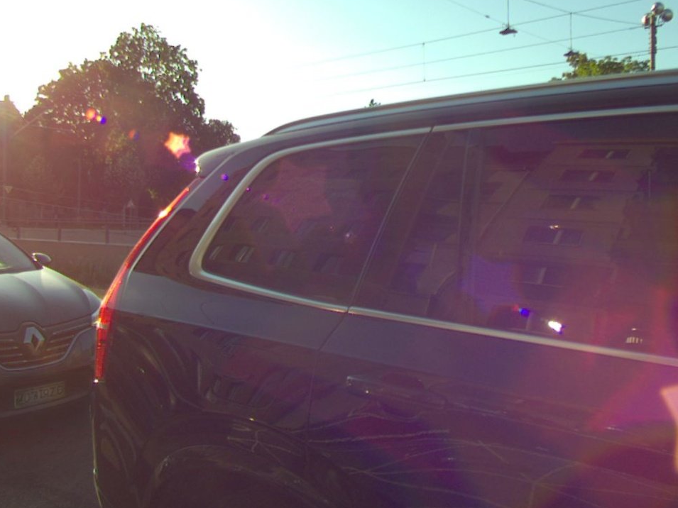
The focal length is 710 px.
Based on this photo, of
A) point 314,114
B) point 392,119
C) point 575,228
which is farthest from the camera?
point 314,114

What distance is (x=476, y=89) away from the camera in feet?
5.62

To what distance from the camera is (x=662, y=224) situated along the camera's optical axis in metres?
1.36

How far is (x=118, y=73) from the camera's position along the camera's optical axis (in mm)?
69643

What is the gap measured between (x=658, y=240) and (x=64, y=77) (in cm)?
7651

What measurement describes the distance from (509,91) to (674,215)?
17.8 inches

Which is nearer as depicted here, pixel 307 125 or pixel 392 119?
pixel 392 119

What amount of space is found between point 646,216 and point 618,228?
116mm

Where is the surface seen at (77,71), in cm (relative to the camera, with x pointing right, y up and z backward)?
(-2719, 1842, -7129)

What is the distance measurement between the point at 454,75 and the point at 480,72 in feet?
0.21

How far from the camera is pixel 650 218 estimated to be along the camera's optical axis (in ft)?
4.53

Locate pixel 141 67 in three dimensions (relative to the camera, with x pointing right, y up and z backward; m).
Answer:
(-18.45, 16.91, -64.33)

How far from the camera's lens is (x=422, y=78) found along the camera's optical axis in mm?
1787

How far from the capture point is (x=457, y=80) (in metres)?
1.71

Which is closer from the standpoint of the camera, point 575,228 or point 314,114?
point 575,228

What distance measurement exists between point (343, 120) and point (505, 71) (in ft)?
1.27

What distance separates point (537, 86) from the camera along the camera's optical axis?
64.5 inches

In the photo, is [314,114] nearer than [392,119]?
No

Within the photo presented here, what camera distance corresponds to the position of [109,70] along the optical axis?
210 feet

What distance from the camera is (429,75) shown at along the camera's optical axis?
1820 millimetres

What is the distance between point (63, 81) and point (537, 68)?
250 ft

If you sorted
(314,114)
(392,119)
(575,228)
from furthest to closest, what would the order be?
(314,114), (392,119), (575,228)

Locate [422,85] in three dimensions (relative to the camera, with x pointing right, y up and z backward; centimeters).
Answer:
(22, 43, -184)
